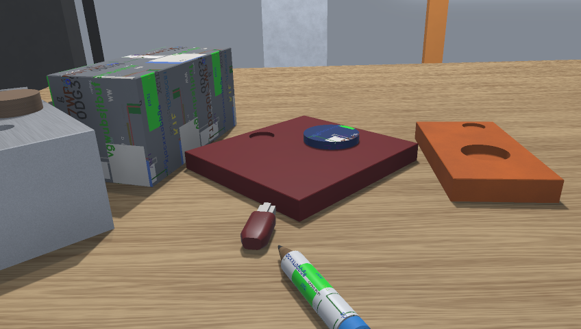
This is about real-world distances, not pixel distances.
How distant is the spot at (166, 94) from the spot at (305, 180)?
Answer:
~0.149 m
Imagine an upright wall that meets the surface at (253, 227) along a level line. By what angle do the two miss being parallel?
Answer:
~89 deg
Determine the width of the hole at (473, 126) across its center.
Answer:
~0.023 m
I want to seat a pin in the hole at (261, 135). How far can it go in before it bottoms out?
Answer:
~0.004 m
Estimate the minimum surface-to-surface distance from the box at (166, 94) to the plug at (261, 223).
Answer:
~0.112 m
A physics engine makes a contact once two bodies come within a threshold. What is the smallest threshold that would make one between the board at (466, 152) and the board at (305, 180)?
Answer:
~0.010 m
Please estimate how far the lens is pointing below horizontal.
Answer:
~22 deg
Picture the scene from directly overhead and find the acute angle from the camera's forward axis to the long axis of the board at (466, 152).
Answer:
~5 deg
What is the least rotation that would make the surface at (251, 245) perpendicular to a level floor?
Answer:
~0 deg
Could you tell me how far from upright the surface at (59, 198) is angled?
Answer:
~0 deg
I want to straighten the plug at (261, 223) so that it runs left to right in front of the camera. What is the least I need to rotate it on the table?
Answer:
~80 deg
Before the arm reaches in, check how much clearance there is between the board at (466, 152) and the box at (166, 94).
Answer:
~0.216 m
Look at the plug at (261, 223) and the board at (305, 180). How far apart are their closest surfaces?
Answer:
~0.007 m
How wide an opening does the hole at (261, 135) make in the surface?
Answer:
~0.026 m
